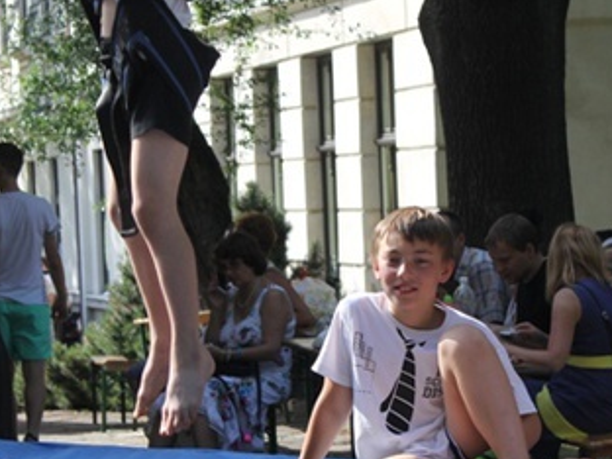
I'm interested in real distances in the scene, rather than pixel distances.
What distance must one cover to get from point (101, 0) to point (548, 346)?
4.79 meters

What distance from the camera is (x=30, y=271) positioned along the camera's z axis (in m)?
11.9

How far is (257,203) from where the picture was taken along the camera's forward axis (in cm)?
2167

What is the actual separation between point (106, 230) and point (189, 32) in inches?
1142

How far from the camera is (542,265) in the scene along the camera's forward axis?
1018cm

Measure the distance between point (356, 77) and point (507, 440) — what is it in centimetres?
1787

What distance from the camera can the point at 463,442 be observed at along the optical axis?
220 inches

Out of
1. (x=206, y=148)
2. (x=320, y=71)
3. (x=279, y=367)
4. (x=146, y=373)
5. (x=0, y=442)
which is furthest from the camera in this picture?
(x=320, y=71)

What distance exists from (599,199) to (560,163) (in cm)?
975

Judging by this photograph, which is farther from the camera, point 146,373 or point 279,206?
point 279,206

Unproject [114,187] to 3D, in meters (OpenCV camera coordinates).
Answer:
(-0.47, -0.10, 4.99)

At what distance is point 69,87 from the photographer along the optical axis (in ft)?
63.5

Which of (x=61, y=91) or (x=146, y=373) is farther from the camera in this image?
(x=61, y=91)

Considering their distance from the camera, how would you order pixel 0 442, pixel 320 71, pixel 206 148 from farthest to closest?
pixel 320 71 → pixel 206 148 → pixel 0 442

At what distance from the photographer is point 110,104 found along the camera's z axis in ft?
15.7

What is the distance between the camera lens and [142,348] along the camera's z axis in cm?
1956

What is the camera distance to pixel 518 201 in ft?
39.3

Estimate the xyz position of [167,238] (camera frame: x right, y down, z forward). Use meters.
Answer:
(-0.32, 0.02, 4.73)

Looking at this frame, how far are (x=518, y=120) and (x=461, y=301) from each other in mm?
1374

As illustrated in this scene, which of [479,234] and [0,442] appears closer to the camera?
[0,442]

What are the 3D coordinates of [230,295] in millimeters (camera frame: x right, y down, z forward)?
(-423, 368, 11457)

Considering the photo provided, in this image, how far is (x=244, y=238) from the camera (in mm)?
11387

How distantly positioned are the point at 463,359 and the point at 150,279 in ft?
3.09
